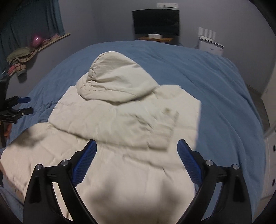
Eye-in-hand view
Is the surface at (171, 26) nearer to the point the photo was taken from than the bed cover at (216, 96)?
No.
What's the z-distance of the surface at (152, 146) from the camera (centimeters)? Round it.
Approx. 26 cm.
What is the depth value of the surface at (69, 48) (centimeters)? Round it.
Approx. 137 cm.
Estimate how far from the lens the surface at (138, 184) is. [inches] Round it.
Approx. 7 in.
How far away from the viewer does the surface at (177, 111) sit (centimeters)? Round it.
Approx. 32 cm.
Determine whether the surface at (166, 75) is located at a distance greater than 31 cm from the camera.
Yes.
